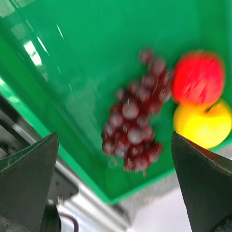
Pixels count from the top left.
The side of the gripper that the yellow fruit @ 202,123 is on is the right.
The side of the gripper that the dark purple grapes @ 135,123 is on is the right.
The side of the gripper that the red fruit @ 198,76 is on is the right.
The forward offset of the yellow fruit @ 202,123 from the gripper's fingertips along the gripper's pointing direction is 7.7 cm.
